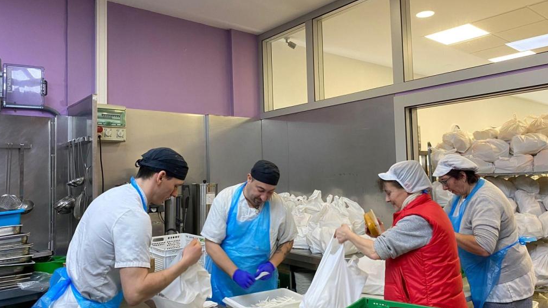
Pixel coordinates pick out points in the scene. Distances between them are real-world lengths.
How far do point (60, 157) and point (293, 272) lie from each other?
2119mm

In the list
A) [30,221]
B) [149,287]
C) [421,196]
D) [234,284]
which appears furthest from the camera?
[30,221]

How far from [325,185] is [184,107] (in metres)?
1.65

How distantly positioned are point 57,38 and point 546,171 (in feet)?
12.9

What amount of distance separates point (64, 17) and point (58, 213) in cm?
168

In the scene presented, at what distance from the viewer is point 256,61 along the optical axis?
472 cm

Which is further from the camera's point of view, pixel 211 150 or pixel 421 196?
pixel 211 150

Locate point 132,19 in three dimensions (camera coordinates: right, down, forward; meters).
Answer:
(-1.35, -1.29, 3.83)

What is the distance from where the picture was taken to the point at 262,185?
2.19 m

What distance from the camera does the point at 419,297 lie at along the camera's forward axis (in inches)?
65.0

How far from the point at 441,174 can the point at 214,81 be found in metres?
2.82

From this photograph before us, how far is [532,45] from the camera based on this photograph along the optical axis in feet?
8.79

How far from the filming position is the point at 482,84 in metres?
2.71

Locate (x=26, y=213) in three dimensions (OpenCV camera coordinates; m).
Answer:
(-1.85, 0.44, 2.98)

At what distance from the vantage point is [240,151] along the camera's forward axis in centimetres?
426

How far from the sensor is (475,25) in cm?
320

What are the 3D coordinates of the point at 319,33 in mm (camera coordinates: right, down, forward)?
(462, -1232, 4085)

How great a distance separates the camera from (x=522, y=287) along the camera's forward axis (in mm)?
2127

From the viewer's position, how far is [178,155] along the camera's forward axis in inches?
65.1

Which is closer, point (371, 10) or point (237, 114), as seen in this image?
point (371, 10)

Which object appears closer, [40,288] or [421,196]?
[421,196]

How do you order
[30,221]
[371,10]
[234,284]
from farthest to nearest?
1. [371,10]
2. [30,221]
3. [234,284]

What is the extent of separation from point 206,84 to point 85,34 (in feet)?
4.13
